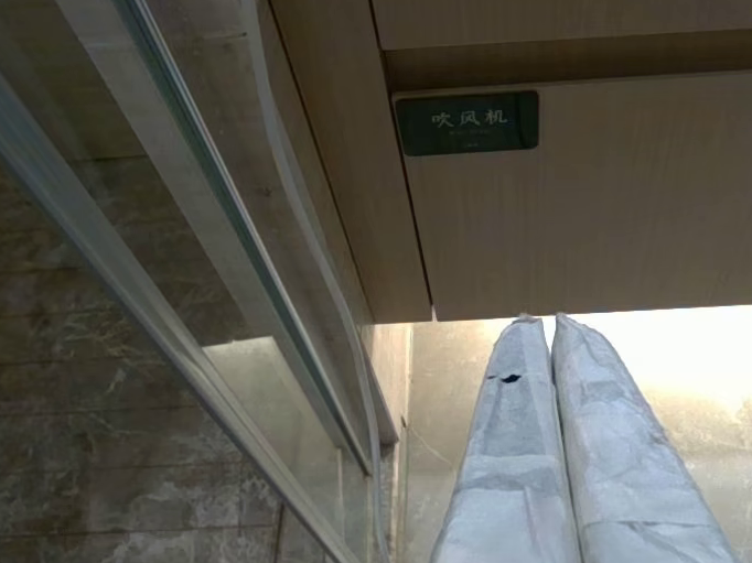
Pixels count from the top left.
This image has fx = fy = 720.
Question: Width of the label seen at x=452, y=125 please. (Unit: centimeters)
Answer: roughly 4.1 cm

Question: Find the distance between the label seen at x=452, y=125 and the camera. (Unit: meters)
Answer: roughly 0.502 m

